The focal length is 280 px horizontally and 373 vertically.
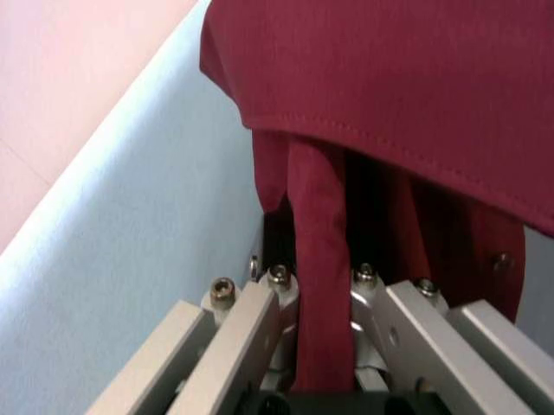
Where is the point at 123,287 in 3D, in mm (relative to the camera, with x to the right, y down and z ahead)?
(-251, 96, 465)

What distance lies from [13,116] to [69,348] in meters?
0.284

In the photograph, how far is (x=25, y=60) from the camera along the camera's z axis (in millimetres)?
446

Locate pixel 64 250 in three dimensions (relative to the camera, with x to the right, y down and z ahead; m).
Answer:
(-0.310, 0.044, 0.411)

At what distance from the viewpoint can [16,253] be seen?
15.32 inches

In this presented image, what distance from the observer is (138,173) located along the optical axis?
0.496m

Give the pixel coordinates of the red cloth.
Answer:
(389, 78)

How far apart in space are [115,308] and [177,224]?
15.3cm

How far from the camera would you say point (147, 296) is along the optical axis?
1.626ft

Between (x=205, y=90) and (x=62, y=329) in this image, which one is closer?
(x=62, y=329)

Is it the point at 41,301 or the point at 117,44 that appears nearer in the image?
the point at 41,301

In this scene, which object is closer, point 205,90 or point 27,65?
point 27,65

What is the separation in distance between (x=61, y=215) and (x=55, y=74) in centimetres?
20.0

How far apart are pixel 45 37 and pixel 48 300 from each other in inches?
13.03

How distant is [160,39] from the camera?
65.7 centimetres

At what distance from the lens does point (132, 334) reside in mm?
472

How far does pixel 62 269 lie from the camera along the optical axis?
40.7cm

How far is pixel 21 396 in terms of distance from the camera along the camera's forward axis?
0.365 meters
